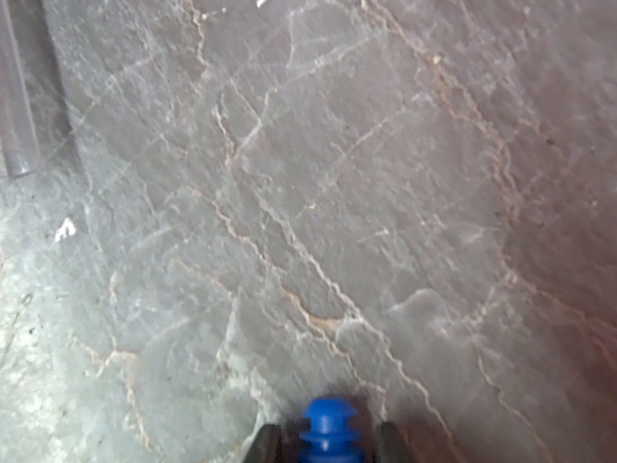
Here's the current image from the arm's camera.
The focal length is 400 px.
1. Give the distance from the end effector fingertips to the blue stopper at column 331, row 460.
0.9cm.
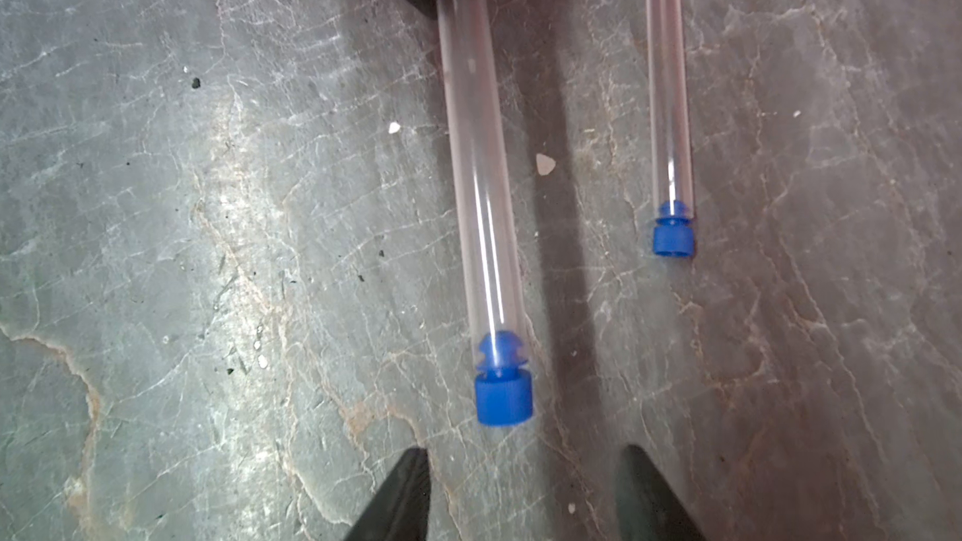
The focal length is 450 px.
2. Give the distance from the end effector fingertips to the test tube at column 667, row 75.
16.5cm.
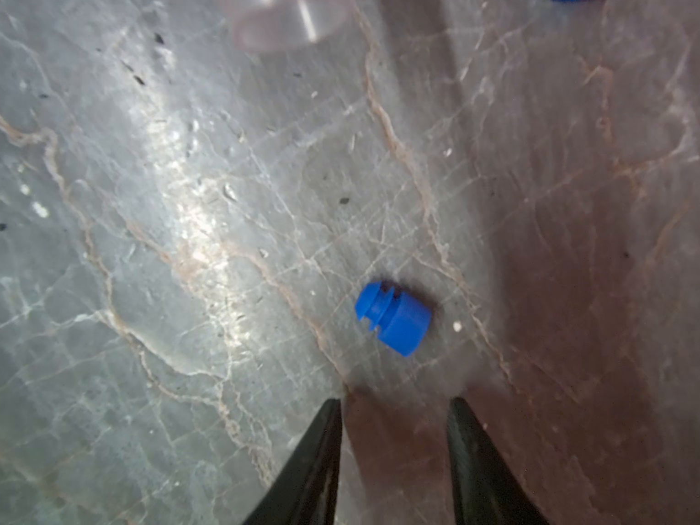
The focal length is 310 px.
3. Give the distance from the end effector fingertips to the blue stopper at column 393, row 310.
3.4cm.
